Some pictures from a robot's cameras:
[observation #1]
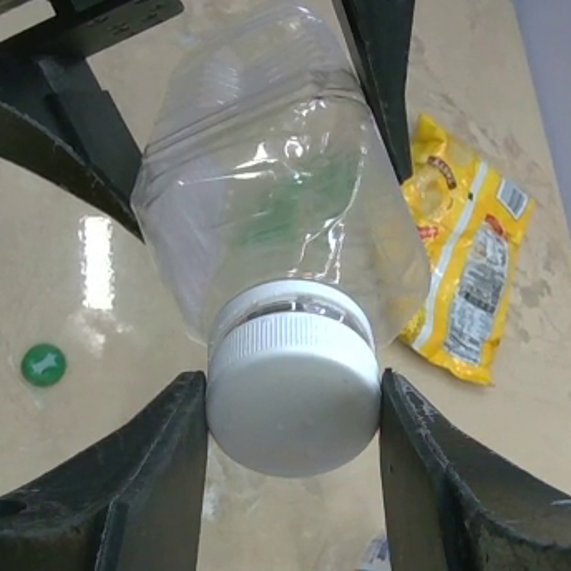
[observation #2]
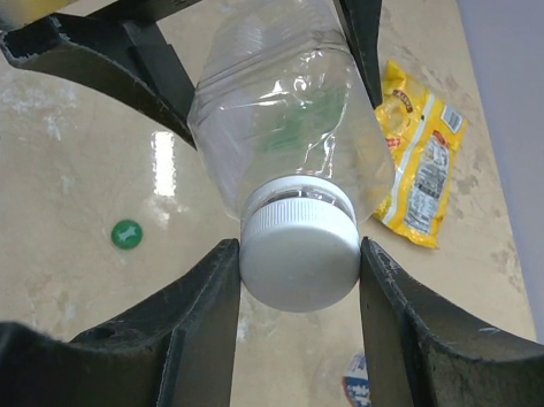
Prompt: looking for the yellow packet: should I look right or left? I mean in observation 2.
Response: Right.

